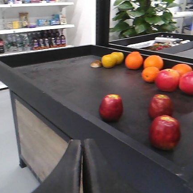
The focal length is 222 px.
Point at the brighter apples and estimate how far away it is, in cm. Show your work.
Location: (191, 83)
Endpoints: (192, 71), (192, 95)
Size in the image = 95 - 71 = 24 px
Physical size: about 9.3 cm
Distance from the camera = focal length * physical size / size in the image = 222 * 9.3 / 24 = 86.0 cm
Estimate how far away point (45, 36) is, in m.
3.179
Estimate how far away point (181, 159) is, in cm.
52.6
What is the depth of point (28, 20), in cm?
311.0
